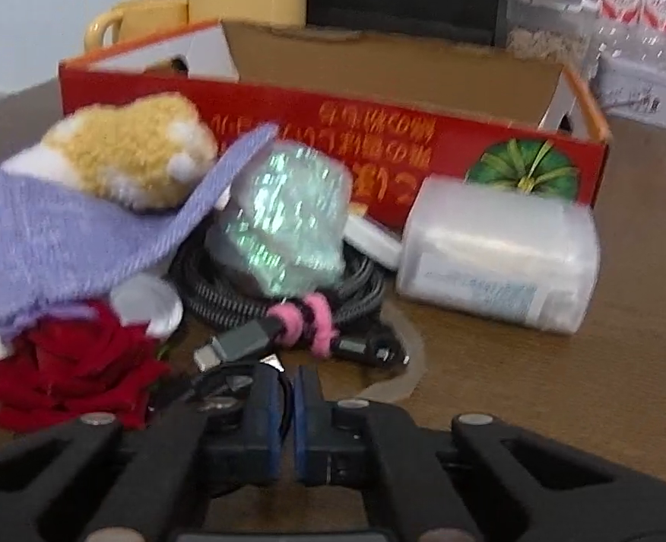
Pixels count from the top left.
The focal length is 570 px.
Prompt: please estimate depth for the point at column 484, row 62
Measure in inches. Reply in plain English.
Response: Approximately 17.7 inches.

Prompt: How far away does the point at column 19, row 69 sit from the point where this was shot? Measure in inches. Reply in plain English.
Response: Maybe 40.5 inches.

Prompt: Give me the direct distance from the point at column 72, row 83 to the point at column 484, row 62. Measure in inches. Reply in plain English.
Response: Looks like 13.0 inches.

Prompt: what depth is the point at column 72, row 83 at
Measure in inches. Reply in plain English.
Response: Close to 12.4 inches.

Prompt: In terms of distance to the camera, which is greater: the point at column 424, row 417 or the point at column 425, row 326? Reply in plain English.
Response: The point at column 425, row 326 is the more distant one.

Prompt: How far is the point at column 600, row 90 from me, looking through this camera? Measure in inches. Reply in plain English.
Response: The point at column 600, row 90 sits about 23.5 inches away.

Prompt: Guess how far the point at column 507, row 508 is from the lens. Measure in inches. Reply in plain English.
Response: It's roughly 2.7 inches from the lens.

